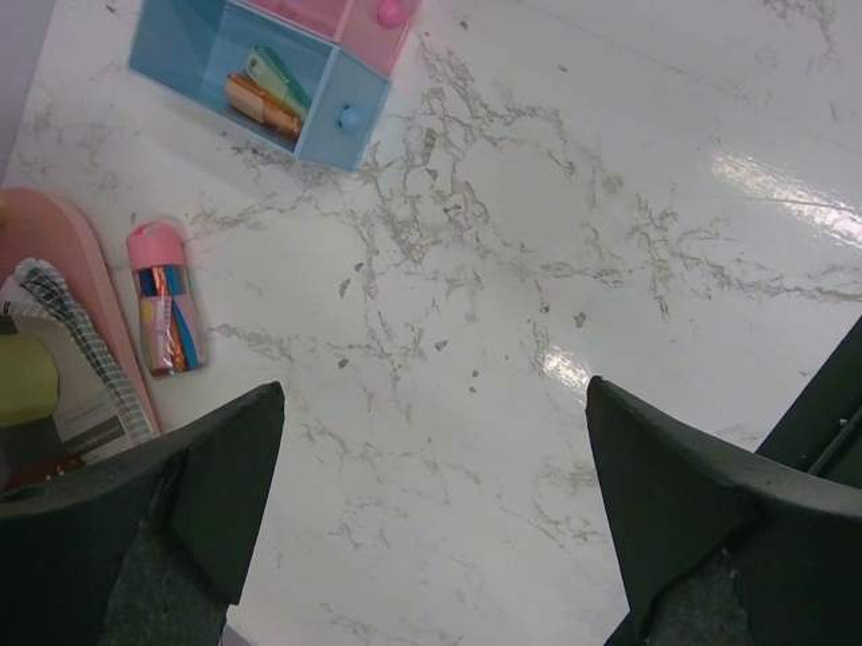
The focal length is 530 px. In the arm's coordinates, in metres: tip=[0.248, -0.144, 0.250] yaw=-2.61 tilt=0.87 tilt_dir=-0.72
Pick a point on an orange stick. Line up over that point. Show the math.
Orange stick: at (260, 106)
Going straight down, the gripper lands at: (557, 328)
Error right in the image ≈ -0.220 m
Error up in the image ≈ 0.169 m
Image right, in the arm's axes = (cos(yaw), sin(yaw)) = (cos(-2.61), sin(-2.61)) = (-0.862, -0.507)
Image up, in the arm's axes = (-sin(yaw), cos(yaw)) = (0.507, -0.862)
Move = error right × image right + error up × image up = -0.220 × (-0.862, -0.507) + 0.169 × (0.507, -0.862) = (0.275, -0.034) m
Goal = tip + move = (0.248, -0.144) + (0.275, -0.034) = (0.523, -0.178) m
Length of the move = √(0.275² + (-0.034)²) = 0.277 m
Already lined up (within 0.02 m)? 0.277 ≥ 0.02, so no
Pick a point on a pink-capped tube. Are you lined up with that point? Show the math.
Pink-capped tube: at (167, 299)
Going straight down, the gripper lands at: (557, 328)
Error right in the image ≈ -0.314 m
Error up in the image ≈ 0.021 m
Image right, in the arm's axes = (cos(yaw), sin(yaw)) = (cos(-2.61), sin(-2.61)) = (-0.862, -0.507)
Image up, in the arm's axes = (-sin(yaw), cos(yaw)) = (0.507, -0.862)
Move = error right × image right + error up × image up = -0.314 × (-0.862, -0.507) + 0.021 × (0.507, -0.862) = (0.281, 0.141) m
Goal = tip + move = (0.248, -0.144) + (0.281, 0.141) = (0.529, -0.003) m
Length of the move = √(0.281² + 0.141²) = 0.314 m
Lined up (within 0.02 m)? 0.314 ≥ 0.02, so no
